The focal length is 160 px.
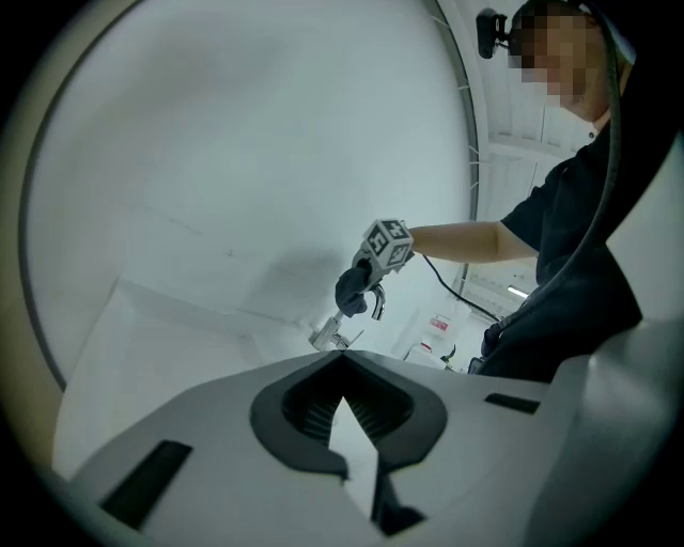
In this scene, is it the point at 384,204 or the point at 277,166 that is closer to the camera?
the point at 277,166

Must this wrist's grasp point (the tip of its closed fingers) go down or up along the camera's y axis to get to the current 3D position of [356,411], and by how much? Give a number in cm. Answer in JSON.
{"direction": "down", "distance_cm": 4.1}

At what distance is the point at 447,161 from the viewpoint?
835 millimetres

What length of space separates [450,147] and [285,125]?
1.149m

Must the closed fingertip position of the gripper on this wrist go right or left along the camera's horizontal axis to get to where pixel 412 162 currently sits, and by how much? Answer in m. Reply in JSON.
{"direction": "right", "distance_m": 0.284}

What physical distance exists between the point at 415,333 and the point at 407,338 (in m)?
0.104

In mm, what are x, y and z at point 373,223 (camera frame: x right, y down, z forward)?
(64, -100, 327)

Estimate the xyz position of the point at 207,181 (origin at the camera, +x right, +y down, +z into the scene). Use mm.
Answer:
(-239, -161, 216)

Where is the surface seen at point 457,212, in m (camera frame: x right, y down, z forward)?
(1.115, -0.578, 1.328)

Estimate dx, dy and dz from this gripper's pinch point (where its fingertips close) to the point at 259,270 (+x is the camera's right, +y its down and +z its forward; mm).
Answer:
(-198, -55, 236)

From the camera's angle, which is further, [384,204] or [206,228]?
[384,204]

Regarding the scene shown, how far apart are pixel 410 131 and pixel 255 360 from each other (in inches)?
36.03

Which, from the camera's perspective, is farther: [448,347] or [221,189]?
[448,347]

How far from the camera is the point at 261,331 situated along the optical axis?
1.236ft

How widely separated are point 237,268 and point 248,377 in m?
0.307

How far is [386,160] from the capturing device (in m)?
0.482

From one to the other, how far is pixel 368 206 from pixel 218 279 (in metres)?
0.460

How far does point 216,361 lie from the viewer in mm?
226

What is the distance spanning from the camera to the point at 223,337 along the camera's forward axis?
285mm

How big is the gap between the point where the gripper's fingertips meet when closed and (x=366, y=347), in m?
0.779

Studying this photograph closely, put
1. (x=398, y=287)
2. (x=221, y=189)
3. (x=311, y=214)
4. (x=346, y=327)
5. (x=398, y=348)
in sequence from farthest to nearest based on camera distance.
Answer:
1. (x=398, y=348)
2. (x=398, y=287)
3. (x=346, y=327)
4. (x=311, y=214)
5. (x=221, y=189)

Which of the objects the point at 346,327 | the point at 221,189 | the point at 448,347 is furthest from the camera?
the point at 448,347

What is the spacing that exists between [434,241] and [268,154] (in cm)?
40.6

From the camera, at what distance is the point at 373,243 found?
33.8 cm

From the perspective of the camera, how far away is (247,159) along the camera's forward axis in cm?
24.6

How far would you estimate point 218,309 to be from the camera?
301mm

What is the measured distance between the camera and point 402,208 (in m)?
0.635
